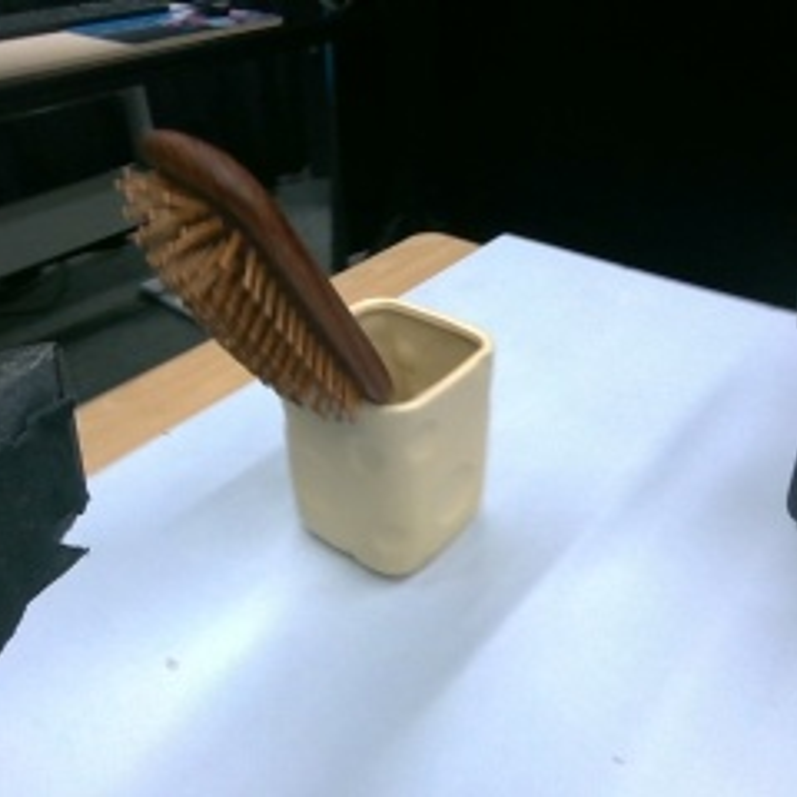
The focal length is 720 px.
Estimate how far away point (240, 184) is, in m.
0.221
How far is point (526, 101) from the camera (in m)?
1.125
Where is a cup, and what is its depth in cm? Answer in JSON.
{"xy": [386, 466], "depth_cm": 31.4}
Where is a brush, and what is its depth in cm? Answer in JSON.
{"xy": [220, 244], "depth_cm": 23.2}
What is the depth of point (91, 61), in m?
1.067
